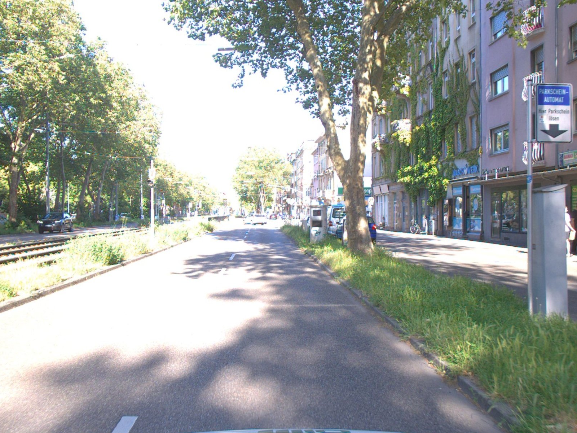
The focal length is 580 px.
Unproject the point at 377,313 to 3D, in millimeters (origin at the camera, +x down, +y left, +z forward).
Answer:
(1454, -1406, 9256)

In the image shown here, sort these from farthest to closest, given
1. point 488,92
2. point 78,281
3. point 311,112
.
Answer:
1. point 488,92
2. point 311,112
3. point 78,281

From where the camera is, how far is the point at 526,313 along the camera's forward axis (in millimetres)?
7760

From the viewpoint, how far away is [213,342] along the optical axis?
7103 mm

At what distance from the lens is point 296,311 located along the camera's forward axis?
9.54 meters

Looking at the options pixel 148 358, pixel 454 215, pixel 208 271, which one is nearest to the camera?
pixel 148 358

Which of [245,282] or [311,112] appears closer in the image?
[245,282]

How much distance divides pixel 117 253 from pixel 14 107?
143 feet

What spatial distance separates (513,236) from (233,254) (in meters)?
14.8

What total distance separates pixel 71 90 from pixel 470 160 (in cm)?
2765

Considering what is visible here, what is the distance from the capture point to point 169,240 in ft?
91.1

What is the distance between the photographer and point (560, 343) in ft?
18.0

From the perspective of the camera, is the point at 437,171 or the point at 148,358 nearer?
the point at 148,358

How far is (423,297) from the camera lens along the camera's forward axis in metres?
8.58

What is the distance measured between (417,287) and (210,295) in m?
4.16

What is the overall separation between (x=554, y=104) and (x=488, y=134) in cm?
2527

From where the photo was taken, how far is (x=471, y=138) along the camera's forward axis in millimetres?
34740

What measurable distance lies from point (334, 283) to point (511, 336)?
25.3 ft

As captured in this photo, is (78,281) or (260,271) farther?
(260,271)

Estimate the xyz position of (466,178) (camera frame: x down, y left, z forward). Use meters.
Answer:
(-2.12, -10.57, 34.81)

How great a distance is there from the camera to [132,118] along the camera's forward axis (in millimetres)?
68995

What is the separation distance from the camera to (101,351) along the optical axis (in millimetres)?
6547

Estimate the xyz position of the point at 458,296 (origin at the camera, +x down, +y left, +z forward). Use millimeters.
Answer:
(1100, -2467, 8522)
